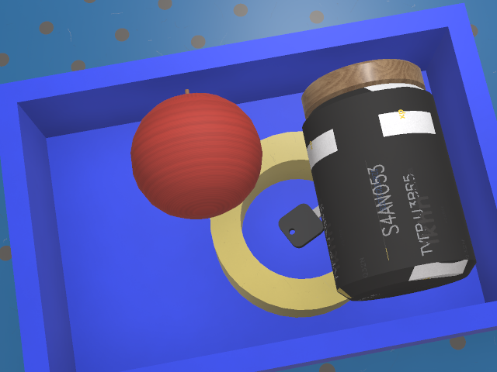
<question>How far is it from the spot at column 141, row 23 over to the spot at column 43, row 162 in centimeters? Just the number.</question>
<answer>12.8</answer>
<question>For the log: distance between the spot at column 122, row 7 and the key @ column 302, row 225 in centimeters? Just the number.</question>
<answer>22.1</answer>
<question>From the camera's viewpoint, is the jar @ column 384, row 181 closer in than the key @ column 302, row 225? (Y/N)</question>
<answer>Y</answer>
